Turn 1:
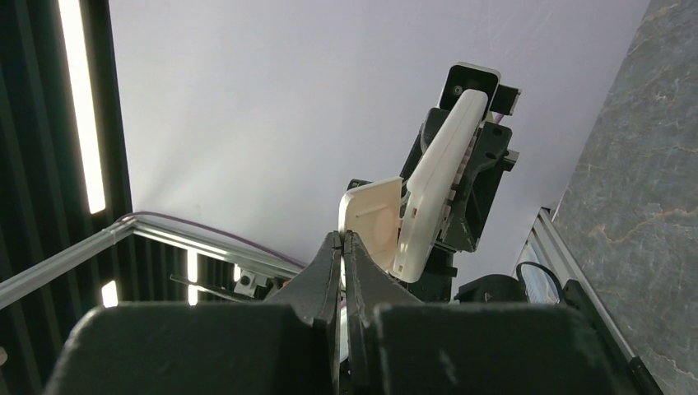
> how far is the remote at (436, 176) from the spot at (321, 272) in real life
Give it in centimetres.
6.9 centimeters
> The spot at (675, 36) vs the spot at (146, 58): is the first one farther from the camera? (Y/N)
N
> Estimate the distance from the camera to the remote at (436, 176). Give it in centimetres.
14.2 centimeters
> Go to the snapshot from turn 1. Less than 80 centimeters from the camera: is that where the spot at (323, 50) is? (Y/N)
Y
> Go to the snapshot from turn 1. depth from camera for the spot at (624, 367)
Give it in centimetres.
34.1 centimeters
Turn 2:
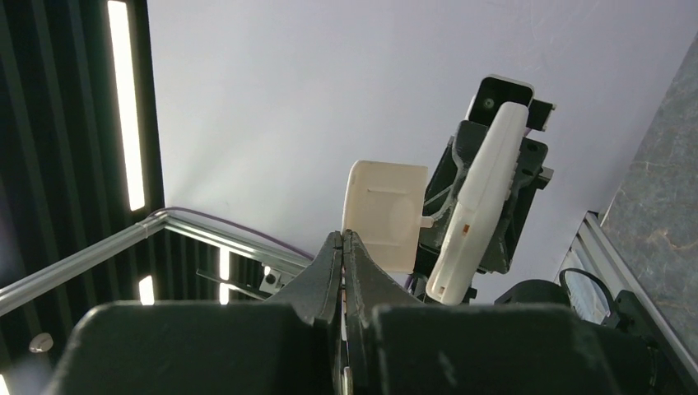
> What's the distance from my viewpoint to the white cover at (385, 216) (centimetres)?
15.1 centimeters
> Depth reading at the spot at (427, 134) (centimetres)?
64.7 centimeters
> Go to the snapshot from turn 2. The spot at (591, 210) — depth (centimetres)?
60.3 centimeters
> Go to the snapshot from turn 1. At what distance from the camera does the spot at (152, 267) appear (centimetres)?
276.1 centimeters
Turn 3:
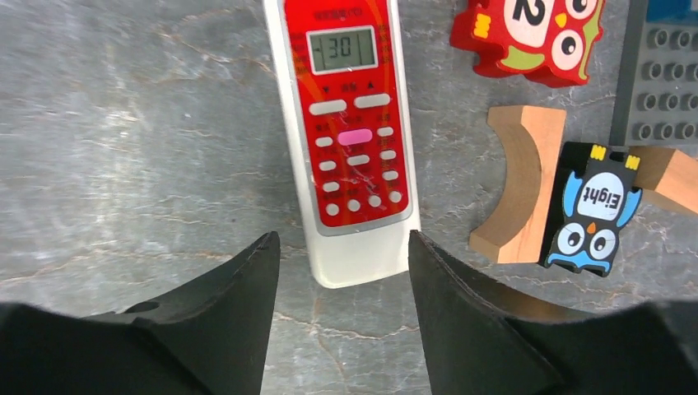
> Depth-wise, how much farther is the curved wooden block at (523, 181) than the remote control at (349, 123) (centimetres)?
3.6 centimeters
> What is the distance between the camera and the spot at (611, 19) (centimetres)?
18.8 centimeters
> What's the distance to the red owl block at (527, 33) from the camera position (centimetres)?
15.9 centimeters
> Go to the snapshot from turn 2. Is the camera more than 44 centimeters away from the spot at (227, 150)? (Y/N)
Y
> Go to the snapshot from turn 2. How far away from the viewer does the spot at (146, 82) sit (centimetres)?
208.3 centimeters
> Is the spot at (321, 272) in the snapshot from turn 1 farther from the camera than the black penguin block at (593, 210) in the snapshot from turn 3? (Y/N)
N
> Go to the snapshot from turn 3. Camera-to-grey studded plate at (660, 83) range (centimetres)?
19.4 centimeters
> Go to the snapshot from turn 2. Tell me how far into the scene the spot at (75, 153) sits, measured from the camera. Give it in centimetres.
182.7 centimeters
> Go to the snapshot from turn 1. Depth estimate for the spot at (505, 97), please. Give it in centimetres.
29.8 centimeters
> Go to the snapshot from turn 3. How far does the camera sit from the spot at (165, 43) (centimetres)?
14.1 centimeters
